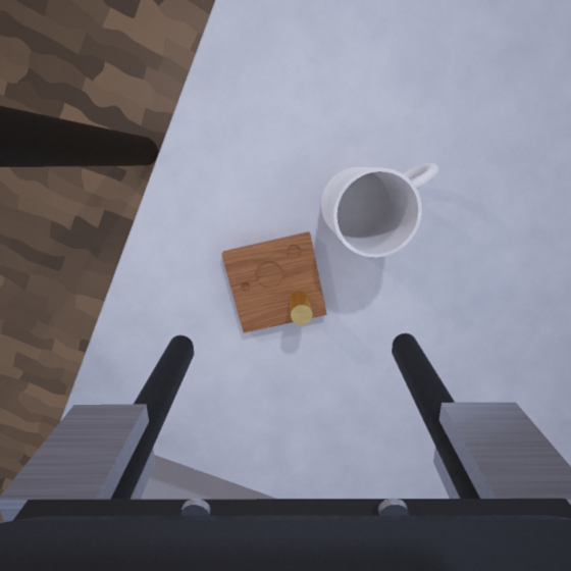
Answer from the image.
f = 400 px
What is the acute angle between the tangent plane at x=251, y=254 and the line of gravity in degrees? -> 89 deg
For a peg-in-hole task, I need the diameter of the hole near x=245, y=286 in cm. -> 1.1 cm
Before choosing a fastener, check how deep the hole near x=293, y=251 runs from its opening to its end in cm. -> 0.3 cm
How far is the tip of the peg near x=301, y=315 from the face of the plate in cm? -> 4.8 cm
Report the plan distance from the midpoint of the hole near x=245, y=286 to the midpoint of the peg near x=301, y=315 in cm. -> 6.3 cm
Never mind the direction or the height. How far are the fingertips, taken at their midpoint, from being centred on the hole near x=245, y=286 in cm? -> 7.8 cm
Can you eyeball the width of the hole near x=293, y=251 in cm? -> 1.7 cm
